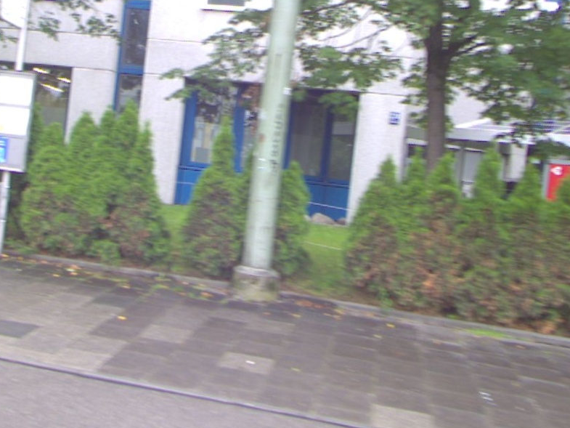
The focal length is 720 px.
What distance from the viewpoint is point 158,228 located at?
24.4 feet

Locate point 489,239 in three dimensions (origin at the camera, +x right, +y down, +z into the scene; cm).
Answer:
(187, 22, 697)

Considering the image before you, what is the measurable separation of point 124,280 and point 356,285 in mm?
2372

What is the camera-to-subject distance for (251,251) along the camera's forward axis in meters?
7.10

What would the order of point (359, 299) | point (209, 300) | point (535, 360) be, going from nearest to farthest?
point (535, 360), point (209, 300), point (359, 299)

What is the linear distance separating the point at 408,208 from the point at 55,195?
145 inches

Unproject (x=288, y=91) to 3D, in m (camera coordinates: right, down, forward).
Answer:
(0.02, -1.16, 7.06)

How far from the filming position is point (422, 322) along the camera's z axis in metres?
7.06

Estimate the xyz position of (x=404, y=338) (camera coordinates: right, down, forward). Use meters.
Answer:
(1.02, 1.04, 6.45)

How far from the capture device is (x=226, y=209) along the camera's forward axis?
23.9ft

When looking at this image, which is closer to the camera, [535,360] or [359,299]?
[535,360]

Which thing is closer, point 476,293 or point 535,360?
point 535,360

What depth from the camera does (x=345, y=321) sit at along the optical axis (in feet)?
21.9

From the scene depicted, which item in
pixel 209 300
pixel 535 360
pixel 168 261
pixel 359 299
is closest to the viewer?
pixel 535 360

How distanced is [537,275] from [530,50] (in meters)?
2.40

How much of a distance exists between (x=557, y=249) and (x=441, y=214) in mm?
1050

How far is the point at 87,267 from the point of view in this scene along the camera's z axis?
7.54 m

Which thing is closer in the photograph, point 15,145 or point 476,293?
point 476,293

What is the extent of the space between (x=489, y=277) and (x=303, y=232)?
1788 mm

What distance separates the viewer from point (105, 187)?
24.3ft

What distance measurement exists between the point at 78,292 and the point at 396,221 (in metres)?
3.10

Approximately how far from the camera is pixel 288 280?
7541 millimetres

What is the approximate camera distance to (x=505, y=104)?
9585mm
